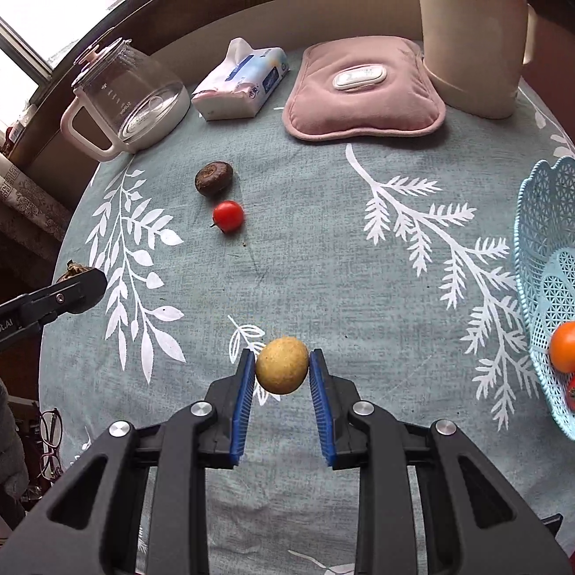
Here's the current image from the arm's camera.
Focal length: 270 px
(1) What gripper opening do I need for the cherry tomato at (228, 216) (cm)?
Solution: 2.9 centimetres.
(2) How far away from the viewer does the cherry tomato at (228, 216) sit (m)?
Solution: 0.234 metres.
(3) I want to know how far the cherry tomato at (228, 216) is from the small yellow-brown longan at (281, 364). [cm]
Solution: 16.0 centimetres.
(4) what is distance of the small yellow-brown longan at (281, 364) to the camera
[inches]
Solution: 4.6 inches.
